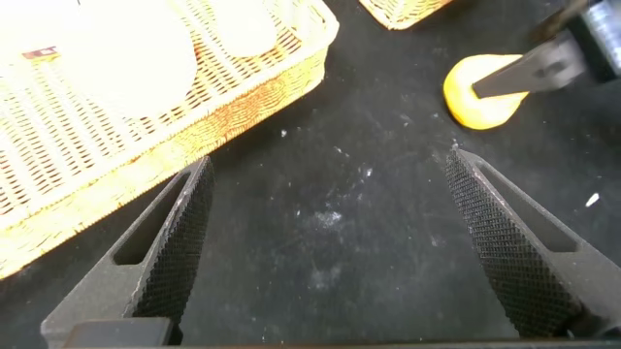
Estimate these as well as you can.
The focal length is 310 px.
Prompt: what depth is the yellow fruit at x=467, y=94 at
Measure in centimetres. Write numbers in words.
Response: Thirty centimetres.

Prompt: Can you tell how far the spot at x=333, y=323 is from the camera? Measure in centimetres. Write numbers in words.
Response: Twenty-six centimetres.

Prompt: Find the depth of the spot at x=536, y=111. Measure in centimetres. Write numbers in words.
Response: Thirty-five centimetres.

Prompt: How far from the camera would you say the spot at x=192, y=14 is? Measure in centimetres. Write numbers in words.
Response: Thirty-three centimetres.

Prompt: What's the distance to the spot at x=376, y=145 from the camera position? Measure in centimetres. Write numbers in words.
Response: Thirty-one centimetres.

